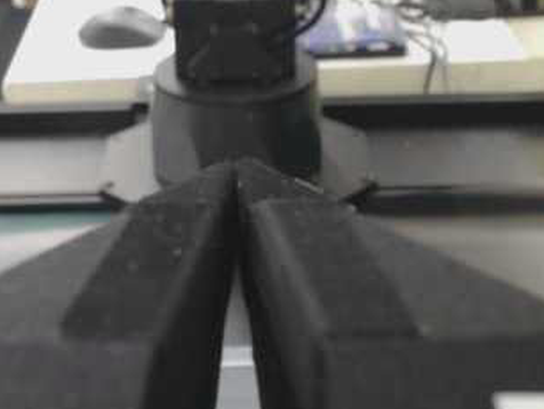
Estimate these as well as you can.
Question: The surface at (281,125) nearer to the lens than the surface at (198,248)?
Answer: No.

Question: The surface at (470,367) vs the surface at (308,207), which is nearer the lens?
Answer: The surface at (470,367).

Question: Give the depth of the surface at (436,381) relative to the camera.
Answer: 8.1 cm.

